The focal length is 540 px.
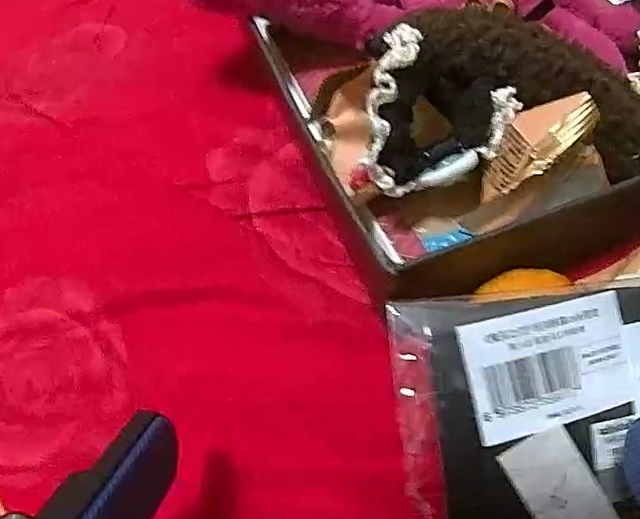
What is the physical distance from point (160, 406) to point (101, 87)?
185 millimetres

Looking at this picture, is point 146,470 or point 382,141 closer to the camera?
point 146,470

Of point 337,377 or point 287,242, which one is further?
point 287,242

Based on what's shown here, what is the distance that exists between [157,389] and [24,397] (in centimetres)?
5.1

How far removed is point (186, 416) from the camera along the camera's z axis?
0.147 m

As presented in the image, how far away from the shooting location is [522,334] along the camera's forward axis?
0.124 metres

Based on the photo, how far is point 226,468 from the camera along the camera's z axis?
13.7 centimetres

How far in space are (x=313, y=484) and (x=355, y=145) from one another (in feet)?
0.337

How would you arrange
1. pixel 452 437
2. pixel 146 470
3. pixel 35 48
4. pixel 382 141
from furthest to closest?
1. pixel 35 48
2. pixel 382 141
3. pixel 452 437
4. pixel 146 470

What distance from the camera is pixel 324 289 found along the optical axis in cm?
17.0

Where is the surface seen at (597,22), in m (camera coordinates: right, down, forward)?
(0.127, -0.114, 0.208)

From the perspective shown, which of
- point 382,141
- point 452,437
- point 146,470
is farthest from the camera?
point 382,141

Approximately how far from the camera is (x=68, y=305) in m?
0.175

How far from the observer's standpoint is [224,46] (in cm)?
26.4

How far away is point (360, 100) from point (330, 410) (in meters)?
0.096

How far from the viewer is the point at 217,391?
0.152m

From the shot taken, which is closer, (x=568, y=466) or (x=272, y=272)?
(x=568, y=466)

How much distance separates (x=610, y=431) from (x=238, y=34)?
25.7cm

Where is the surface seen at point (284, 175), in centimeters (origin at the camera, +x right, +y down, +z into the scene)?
(-1.4, -3.2, 20.1)

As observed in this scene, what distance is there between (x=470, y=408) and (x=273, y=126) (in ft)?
0.477

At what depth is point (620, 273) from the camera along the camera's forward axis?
14.3cm

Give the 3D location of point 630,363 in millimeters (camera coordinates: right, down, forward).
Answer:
(79, 27, 118)

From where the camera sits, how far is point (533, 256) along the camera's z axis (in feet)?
0.486
